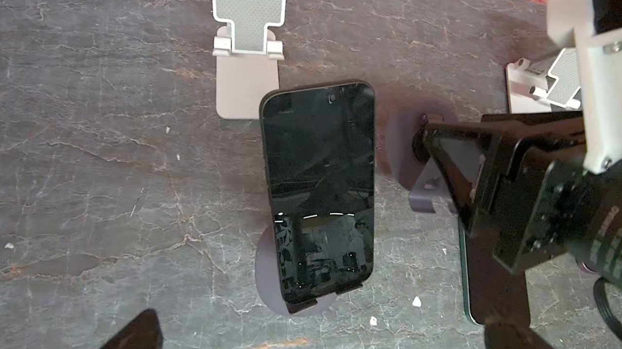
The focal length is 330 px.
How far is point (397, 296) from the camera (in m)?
0.32
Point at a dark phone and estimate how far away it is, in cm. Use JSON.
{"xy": [318, 122], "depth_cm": 19.3}
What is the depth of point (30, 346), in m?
0.24
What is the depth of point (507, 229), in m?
0.17
